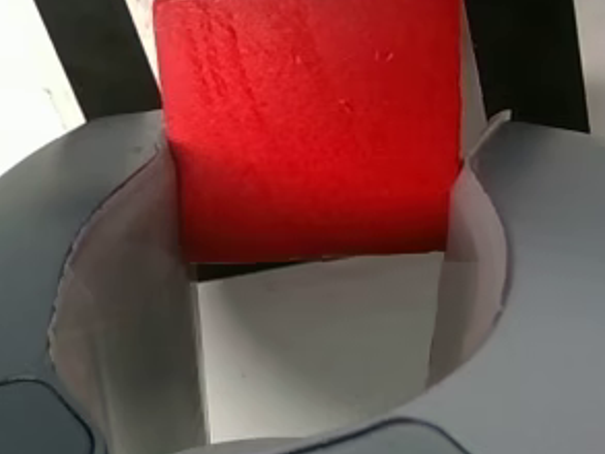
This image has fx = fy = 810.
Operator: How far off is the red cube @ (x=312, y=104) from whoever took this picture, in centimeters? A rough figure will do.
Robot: The depth is 11 centimeters.
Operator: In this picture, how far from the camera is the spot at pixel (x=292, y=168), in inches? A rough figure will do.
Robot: Its depth is about 4 inches.
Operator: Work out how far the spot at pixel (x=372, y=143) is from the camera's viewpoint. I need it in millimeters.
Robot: Somewhere near 112 millimeters.
